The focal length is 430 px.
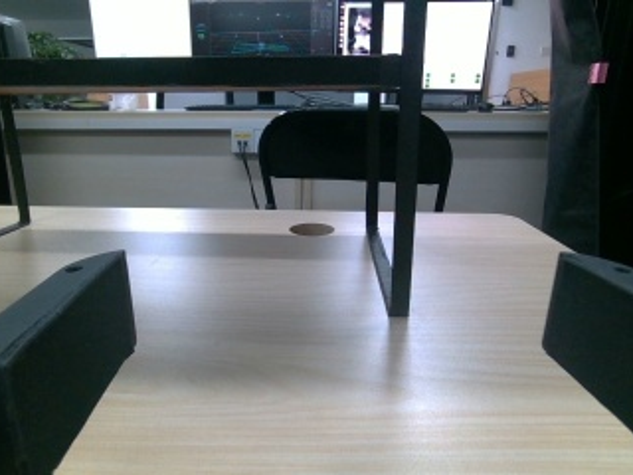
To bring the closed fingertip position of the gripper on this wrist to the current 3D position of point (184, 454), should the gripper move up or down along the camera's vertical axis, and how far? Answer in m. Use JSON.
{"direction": "down", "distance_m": 0.107}

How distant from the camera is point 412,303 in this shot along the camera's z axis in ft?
1.34

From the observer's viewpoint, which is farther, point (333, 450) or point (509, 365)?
point (509, 365)

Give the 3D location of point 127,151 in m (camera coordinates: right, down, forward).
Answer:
(-0.698, -0.318, 1.558)

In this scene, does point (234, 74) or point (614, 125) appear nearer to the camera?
point (234, 74)

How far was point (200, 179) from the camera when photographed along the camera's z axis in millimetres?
1589

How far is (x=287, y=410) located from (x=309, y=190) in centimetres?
124.6

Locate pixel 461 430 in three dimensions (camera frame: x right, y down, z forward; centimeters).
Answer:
(8.2, 10.9, 24.7)

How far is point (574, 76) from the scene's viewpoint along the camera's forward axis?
1236 mm

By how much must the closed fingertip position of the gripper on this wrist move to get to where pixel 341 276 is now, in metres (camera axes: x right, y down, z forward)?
(0.023, 0.036, 0.361)

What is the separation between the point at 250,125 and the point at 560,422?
1.44 m

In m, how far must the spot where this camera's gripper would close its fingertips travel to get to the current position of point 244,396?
0.19

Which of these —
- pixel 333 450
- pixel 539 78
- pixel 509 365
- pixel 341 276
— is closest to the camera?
pixel 333 450

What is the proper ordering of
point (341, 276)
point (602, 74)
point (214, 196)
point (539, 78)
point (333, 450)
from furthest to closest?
point (539, 78) → point (214, 196) → point (602, 74) → point (341, 276) → point (333, 450)

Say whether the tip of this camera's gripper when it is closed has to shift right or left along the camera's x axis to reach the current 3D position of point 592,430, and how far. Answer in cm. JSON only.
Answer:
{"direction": "right", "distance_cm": 15.1}

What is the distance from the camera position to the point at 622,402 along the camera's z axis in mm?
84

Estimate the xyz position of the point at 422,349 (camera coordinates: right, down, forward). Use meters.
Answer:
(0.080, 0.085, 0.331)

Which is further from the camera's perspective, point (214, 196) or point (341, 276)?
point (214, 196)

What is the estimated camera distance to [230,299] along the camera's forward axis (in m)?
0.41

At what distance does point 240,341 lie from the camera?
0.33 metres

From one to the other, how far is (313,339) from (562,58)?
4.328 ft

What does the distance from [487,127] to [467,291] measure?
123.1cm

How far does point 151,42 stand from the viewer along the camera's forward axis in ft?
12.86

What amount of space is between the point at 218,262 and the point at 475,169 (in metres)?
1.28

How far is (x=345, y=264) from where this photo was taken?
0.51 metres

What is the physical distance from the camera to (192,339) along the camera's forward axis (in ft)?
1.10

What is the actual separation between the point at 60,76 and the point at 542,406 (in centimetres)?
40.3
